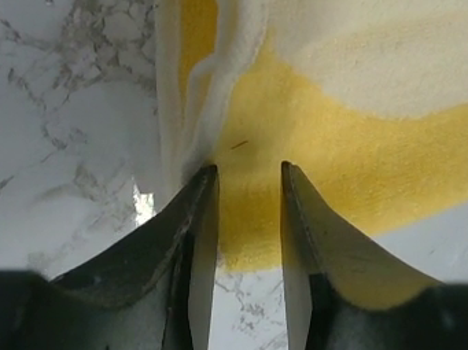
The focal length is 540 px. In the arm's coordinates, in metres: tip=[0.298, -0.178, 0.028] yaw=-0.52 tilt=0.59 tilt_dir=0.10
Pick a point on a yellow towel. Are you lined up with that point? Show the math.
Yellow towel: at (391, 19)
Going straight down, the gripper lands at: (236, 168)
Error right in the image ≈ 0.043 m
Error up in the image ≈ 0.040 m
Image right, in the arm's axes = (cos(yaw), sin(yaw)) = (cos(-0.52), sin(-0.52)) = (0.868, -0.497)
Image up, in the arm's axes = (-sin(yaw), cos(yaw)) = (0.497, 0.868)
Move = error right · image right + error up · image up = 0.043 · (0.868, -0.497) + 0.040 · (0.497, 0.868) = (0.057, 0.013) m
New position = tip + move = (0.298, -0.178) + (0.057, 0.013) = (0.355, -0.165) m
Distance to move = √(0.057² + 0.013²) = 0.058 m
Lined up (within 0.02 m)? 0.058 ≥ 0.02, so no
